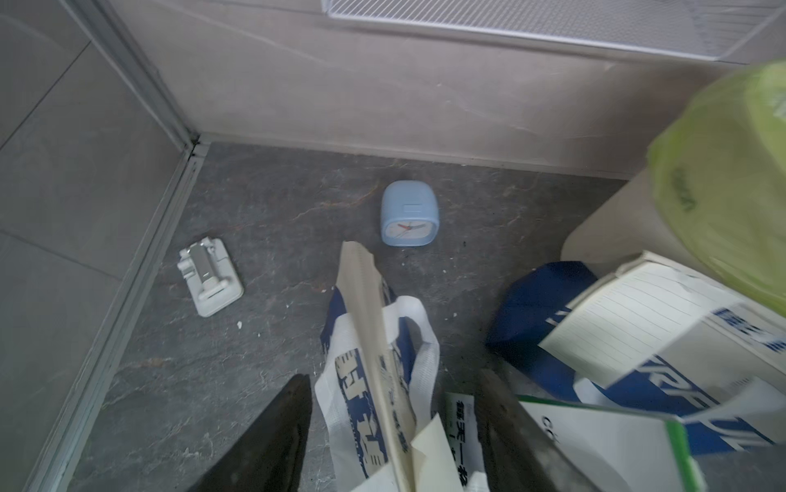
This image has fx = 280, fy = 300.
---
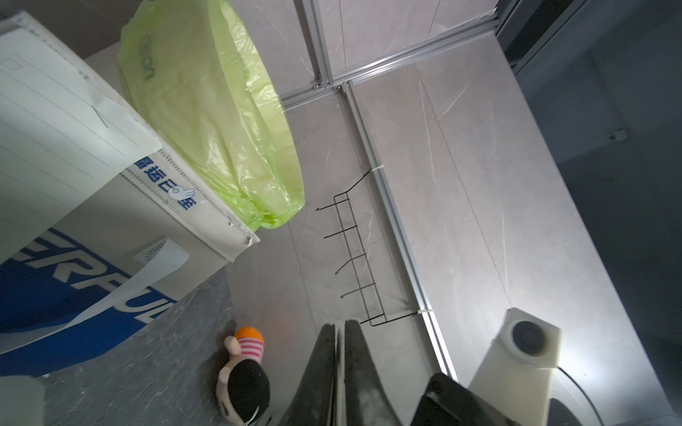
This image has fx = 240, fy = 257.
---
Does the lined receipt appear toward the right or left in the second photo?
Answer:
left
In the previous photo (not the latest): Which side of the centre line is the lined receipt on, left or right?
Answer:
right
